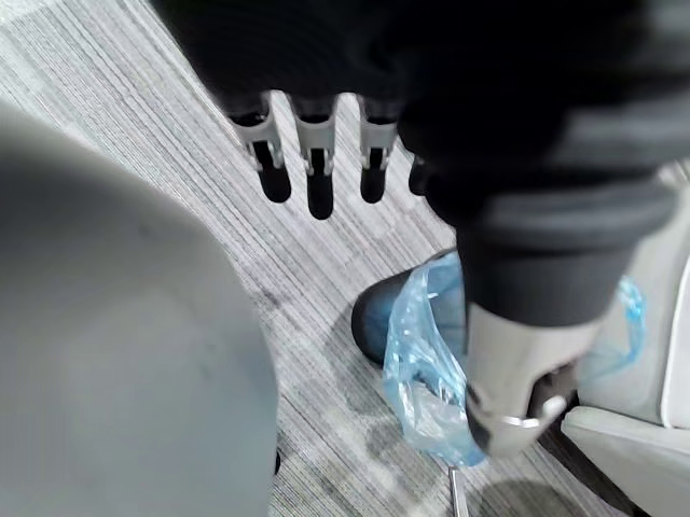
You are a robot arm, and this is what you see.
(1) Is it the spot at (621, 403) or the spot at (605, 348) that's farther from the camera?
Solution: the spot at (621, 403)
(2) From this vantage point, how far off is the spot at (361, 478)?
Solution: 0.58 meters
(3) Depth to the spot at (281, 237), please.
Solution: 0.58 meters
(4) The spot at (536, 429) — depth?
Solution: 0.07 meters
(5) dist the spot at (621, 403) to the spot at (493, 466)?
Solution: 0.28 meters
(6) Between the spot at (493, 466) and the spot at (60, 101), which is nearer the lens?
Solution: the spot at (60, 101)
